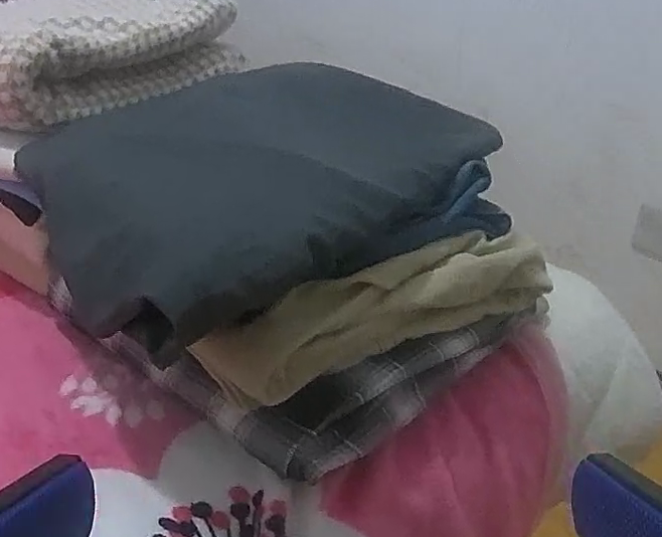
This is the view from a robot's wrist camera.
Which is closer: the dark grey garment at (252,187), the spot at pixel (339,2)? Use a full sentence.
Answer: Of the two, the dark grey garment at (252,187) and the spot at pixel (339,2), the one nearest the camera is the dark grey garment at (252,187).
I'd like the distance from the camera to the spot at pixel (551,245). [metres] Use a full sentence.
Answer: The spot at pixel (551,245) lies at roughly 1.393 metres from the camera.
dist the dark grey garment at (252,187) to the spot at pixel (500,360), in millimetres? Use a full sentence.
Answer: Measured point to point, the dark grey garment at (252,187) and the spot at pixel (500,360) are 228 millimetres apart.
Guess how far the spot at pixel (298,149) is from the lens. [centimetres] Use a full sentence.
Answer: The camera is separated from the spot at pixel (298,149) by 38.5 centimetres.
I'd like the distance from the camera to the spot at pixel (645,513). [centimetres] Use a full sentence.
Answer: The z-distance from the camera to the spot at pixel (645,513) is 9.9 centimetres.
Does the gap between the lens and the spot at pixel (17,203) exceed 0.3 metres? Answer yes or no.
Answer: Yes.
